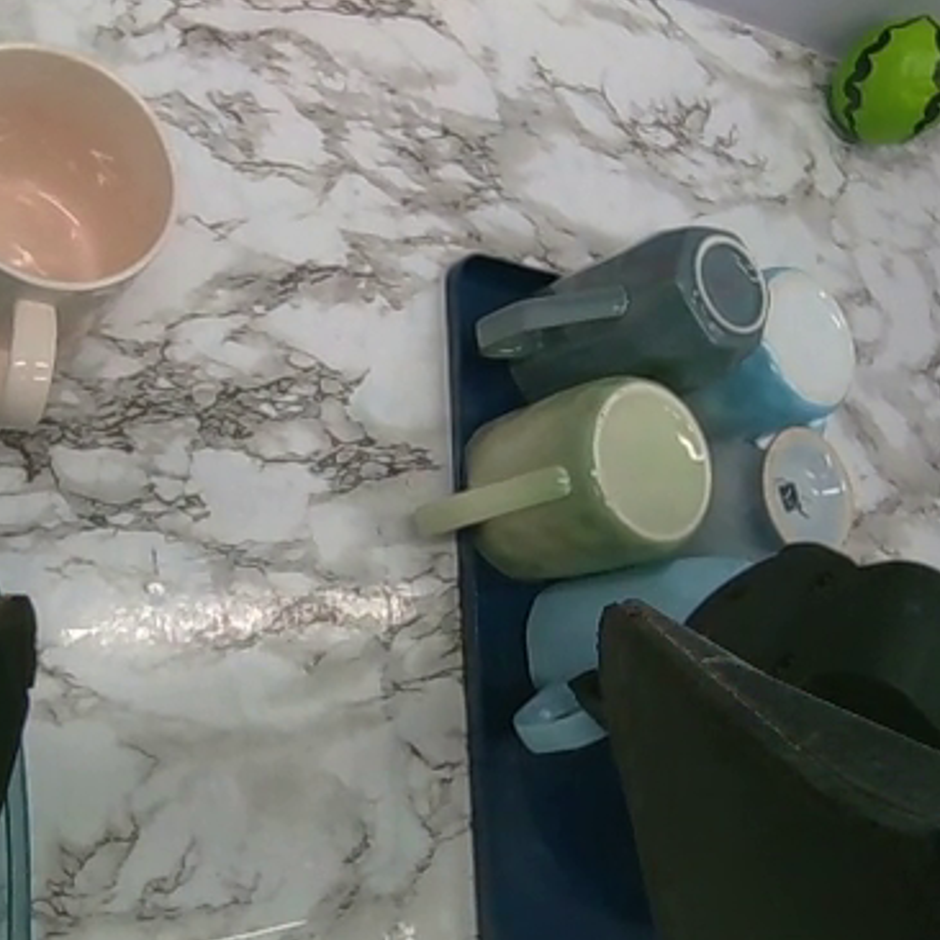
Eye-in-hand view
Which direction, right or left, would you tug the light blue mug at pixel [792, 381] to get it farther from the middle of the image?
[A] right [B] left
A
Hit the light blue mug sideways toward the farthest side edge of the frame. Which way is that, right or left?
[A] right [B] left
B
